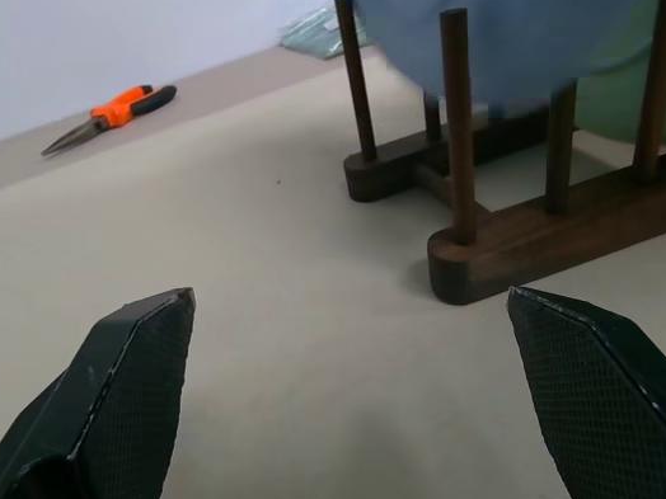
The distance from the camera to pixel 554,182 is 7.5 inches.
The image puts pixel 66,445 at a depth of 2.2 inches.
Pixel 467,221 lies at roughly 7.3 inches from the camera.
The estimated distance from pixel 467,221 to pixel 554,106 is 1.9 inches.
The estimated distance from pixel 365,231 to pixel 554,182 is 3.2 inches.
